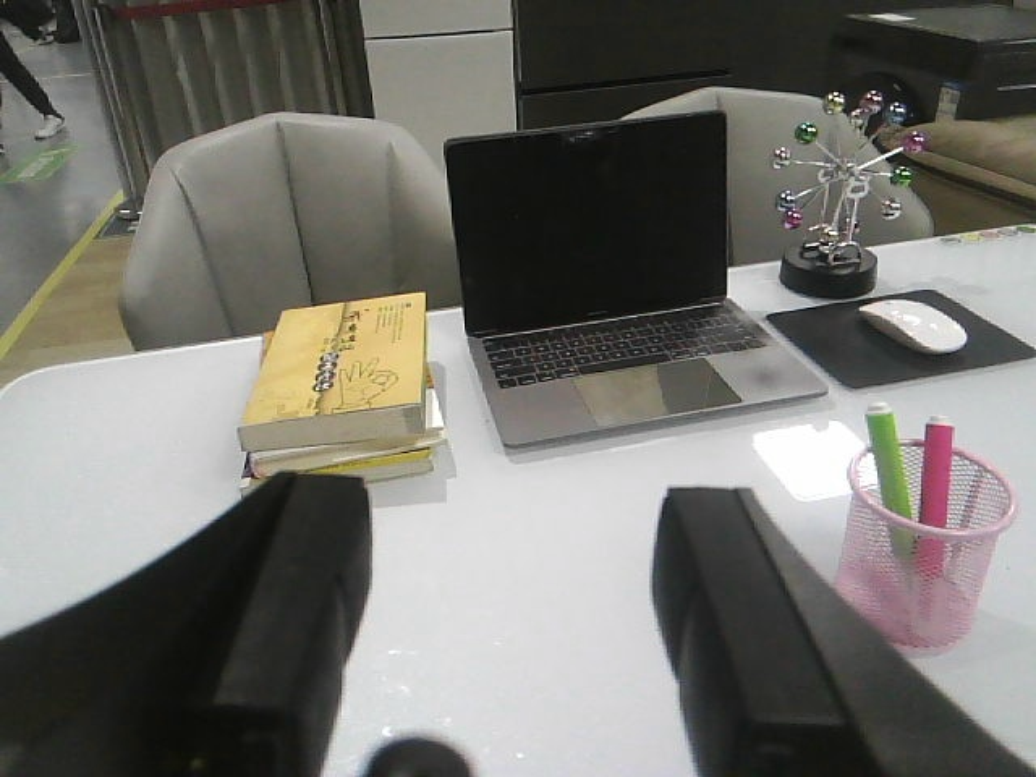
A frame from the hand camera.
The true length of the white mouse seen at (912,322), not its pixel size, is 10 cm.
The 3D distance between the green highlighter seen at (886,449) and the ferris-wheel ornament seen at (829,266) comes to 47 cm.
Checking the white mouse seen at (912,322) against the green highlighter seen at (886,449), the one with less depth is the green highlighter.
